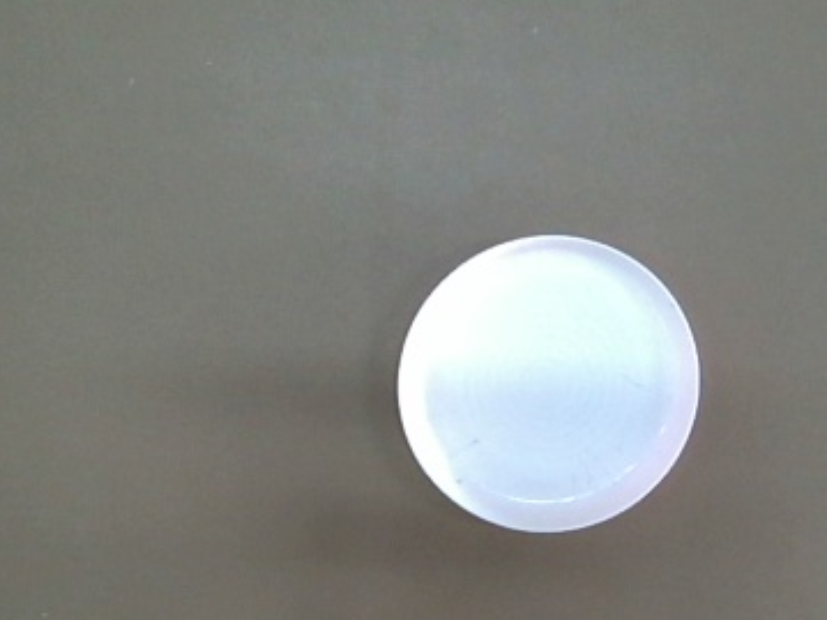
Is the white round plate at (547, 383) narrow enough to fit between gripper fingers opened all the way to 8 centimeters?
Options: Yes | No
No
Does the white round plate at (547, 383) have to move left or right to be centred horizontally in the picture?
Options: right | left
left
